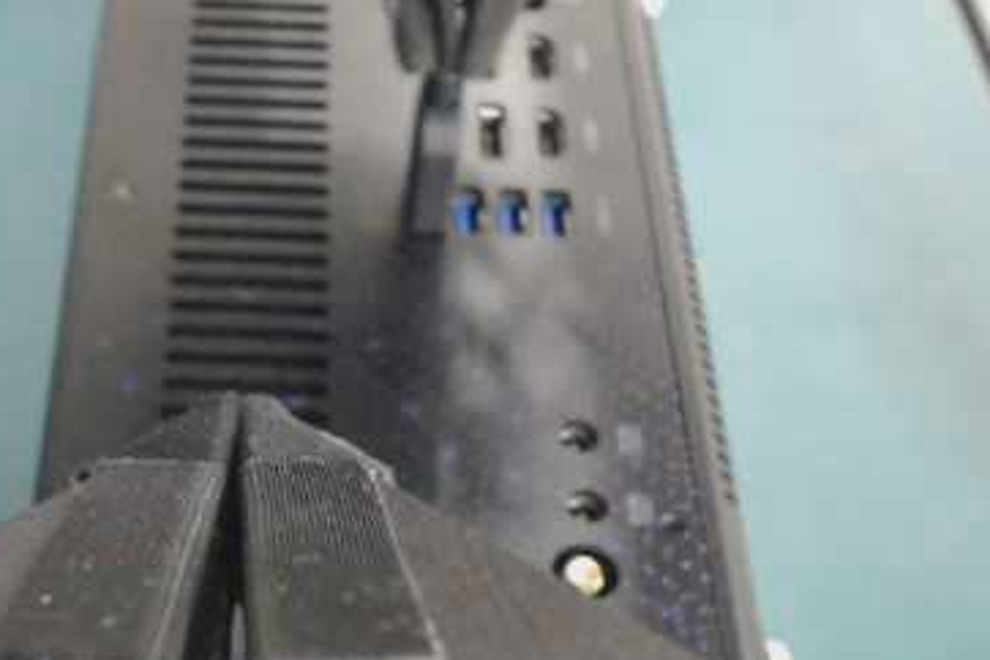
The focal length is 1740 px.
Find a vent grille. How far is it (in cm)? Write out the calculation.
Location: (249, 279)
Opposite edges: (178, 169), (328, 169)
Size in the image = 328 - 178 = 150 px
Actual size: about 3.0 cm
Distance from the camera = focal length * actual size / size in the image = 1740 * 3.0 / 150 = 34.8 cm
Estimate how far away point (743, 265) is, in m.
0.618
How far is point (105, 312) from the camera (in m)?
0.321
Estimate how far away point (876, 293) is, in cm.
61.4
